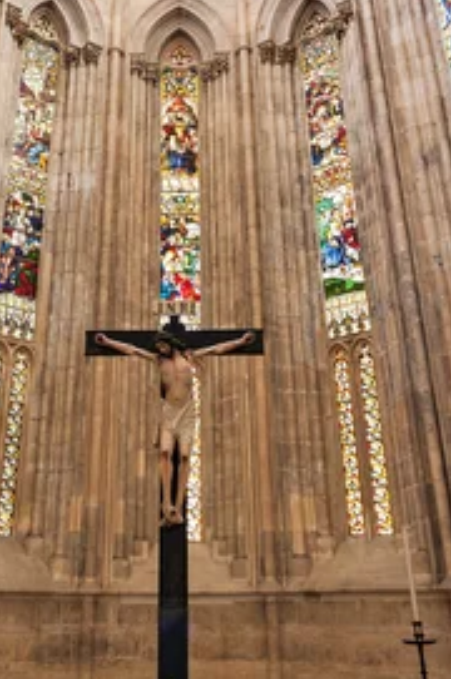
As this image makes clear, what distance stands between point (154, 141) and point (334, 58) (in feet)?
10.6

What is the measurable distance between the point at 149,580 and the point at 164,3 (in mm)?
9468

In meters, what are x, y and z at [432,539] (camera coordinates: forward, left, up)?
(8.86, -2.31, -2.23)

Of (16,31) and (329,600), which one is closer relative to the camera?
(329,600)

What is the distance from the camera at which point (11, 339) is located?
33.8 ft

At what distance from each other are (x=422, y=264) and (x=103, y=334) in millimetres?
4892

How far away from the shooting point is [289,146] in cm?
1158

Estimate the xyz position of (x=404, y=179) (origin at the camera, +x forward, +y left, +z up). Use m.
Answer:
(9.89, -2.35, 2.15)

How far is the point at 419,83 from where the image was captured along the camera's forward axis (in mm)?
10083

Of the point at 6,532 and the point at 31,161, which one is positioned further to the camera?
the point at 31,161

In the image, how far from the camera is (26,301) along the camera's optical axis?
10647 millimetres

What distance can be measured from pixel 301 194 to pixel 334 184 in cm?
51

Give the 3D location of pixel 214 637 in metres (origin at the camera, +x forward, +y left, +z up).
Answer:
(9.63, 0.17, -3.65)

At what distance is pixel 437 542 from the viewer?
8.82 m

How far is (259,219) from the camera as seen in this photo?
36.6ft

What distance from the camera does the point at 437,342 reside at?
914 centimetres

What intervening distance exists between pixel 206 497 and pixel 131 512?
40.6 inches

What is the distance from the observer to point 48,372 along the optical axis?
1027cm

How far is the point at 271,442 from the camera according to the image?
1025 centimetres

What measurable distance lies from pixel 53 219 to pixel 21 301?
145 centimetres

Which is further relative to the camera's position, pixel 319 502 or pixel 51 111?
pixel 51 111
